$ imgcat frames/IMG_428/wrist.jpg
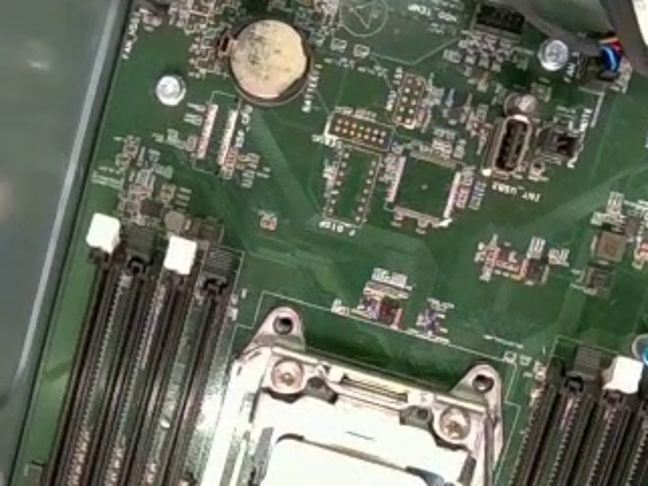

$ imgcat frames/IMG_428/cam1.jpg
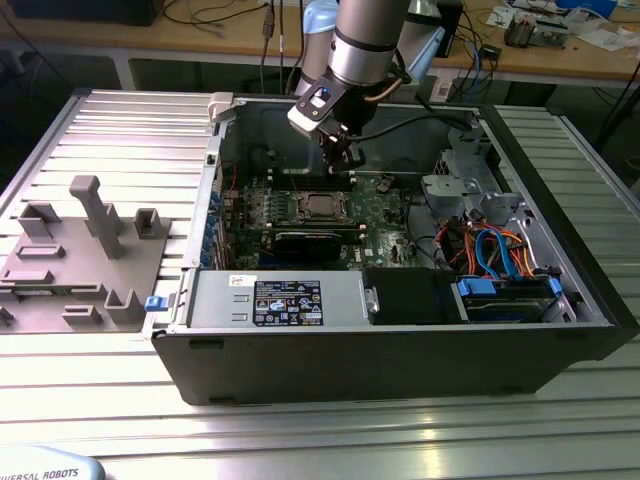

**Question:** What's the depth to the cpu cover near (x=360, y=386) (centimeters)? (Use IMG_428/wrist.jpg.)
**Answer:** 21.1 centimetres

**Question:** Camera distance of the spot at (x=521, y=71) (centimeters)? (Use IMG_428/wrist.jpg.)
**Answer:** 21.2 centimetres

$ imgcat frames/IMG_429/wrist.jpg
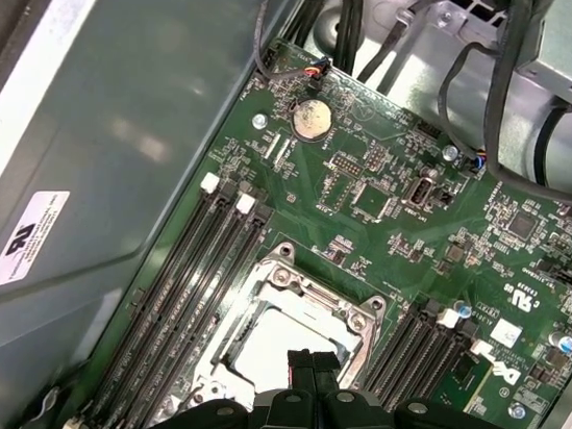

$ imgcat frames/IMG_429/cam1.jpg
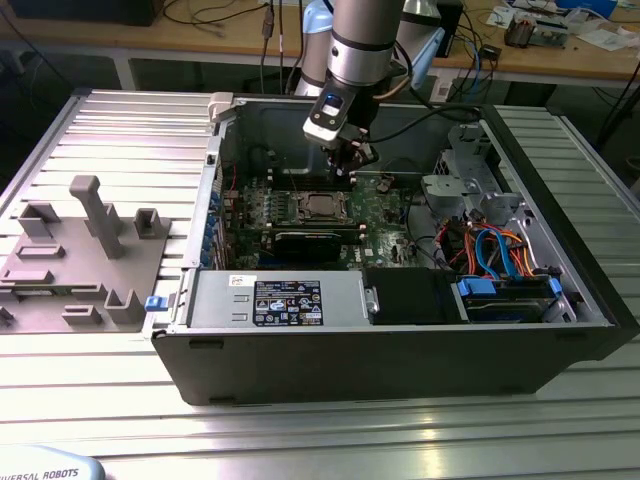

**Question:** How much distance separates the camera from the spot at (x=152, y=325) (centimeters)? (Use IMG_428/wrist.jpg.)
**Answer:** 21.7 centimetres

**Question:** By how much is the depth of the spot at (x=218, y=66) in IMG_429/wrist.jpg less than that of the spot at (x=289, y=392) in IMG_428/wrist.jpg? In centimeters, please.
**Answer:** 3.9 centimetres

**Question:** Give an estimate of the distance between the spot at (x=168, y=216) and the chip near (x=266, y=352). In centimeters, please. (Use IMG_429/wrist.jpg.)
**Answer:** 8.8 centimetres

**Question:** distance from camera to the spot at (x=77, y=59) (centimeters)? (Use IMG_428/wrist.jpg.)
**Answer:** 19.7 centimetres

